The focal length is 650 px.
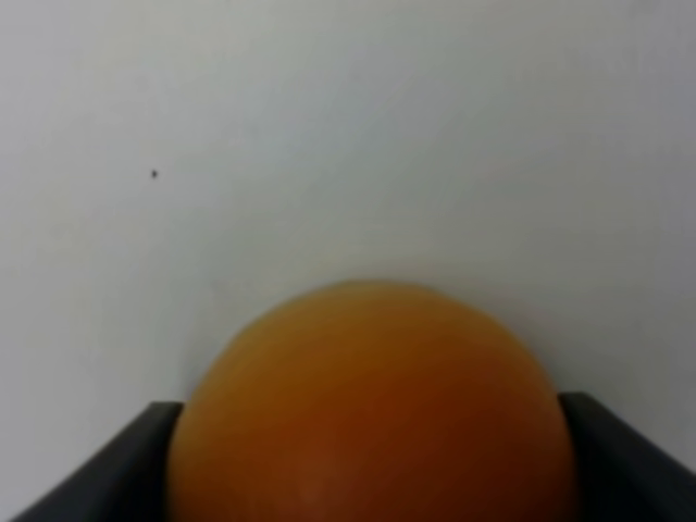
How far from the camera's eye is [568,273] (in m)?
0.12

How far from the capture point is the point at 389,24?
10.7 cm

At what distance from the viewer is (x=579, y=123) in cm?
11.0

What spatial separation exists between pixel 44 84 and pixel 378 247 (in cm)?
6.4

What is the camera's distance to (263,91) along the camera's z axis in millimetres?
111

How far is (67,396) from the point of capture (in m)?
0.13

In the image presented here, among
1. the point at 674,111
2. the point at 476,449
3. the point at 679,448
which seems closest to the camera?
the point at 476,449

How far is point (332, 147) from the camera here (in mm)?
114

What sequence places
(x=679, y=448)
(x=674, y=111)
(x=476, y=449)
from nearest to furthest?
(x=476, y=449)
(x=674, y=111)
(x=679, y=448)

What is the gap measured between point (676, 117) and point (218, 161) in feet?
0.25

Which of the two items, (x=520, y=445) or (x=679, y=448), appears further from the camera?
(x=679, y=448)

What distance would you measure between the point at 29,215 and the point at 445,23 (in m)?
0.08

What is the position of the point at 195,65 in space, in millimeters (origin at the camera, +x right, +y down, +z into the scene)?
(-26, -34, 111)

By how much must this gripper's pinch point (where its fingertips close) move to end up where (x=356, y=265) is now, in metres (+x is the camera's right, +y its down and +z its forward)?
(-0.003, -0.031, 0.000)

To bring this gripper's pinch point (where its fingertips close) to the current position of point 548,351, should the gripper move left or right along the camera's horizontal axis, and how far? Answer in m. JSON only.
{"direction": "right", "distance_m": 0.033}

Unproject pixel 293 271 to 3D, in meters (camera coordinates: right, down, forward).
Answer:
(-0.010, 0.001, 0.121)

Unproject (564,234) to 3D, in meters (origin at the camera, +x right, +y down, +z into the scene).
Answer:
(0.038, -0.006, 0.115)

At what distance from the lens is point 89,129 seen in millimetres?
115

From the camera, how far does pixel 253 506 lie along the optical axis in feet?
0.27

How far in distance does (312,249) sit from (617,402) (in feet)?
0.21

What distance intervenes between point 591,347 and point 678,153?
1.46 inches

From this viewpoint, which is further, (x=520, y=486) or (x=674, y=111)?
(x=674, y=111)

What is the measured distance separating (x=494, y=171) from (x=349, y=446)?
55 mm

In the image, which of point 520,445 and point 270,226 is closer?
point 520,445

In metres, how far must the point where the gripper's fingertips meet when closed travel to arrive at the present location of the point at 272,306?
0.03

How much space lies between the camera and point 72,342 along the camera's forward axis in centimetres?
12.8
